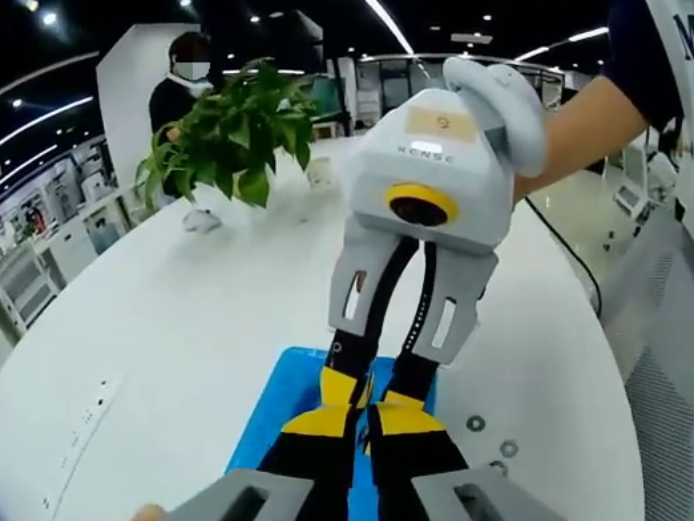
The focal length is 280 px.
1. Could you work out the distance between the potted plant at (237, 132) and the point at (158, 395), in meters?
Around 0.385 metres
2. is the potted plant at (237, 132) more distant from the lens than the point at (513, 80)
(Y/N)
Y
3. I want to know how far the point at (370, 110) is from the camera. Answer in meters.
Around 6.010 metres
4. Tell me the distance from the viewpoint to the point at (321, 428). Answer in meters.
Around 0.085 metres
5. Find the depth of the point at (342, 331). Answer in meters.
Around 0.148 metres
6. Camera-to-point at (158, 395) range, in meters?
Around 0.239 metres
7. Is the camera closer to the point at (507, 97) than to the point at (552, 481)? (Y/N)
Y
